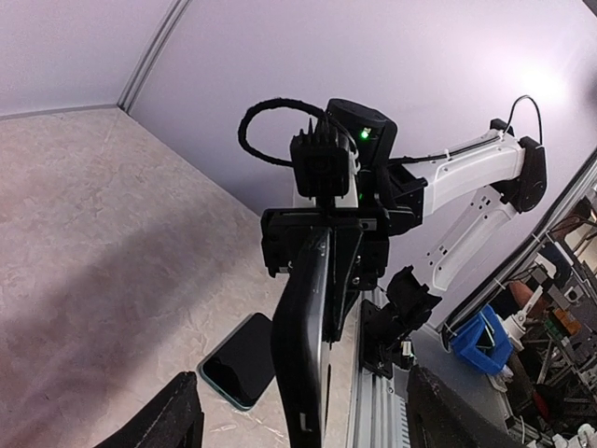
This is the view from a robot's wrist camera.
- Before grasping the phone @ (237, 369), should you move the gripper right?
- No.
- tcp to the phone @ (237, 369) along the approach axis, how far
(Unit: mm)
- Looks like 177 millimeters.
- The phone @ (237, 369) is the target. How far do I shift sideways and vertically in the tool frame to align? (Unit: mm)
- The gripper should go 71 millimeters left and 212 millimeters down.
